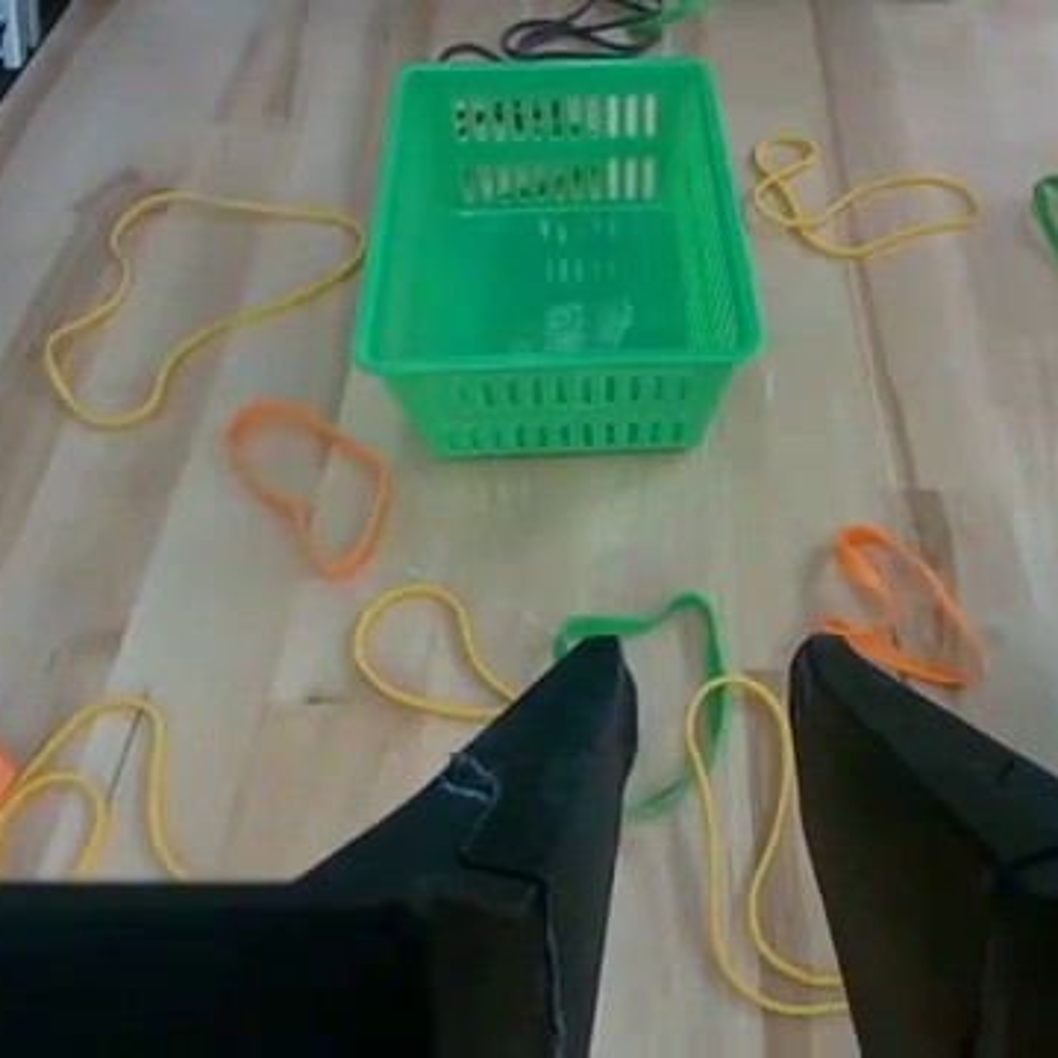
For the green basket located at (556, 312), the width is 112 mm.
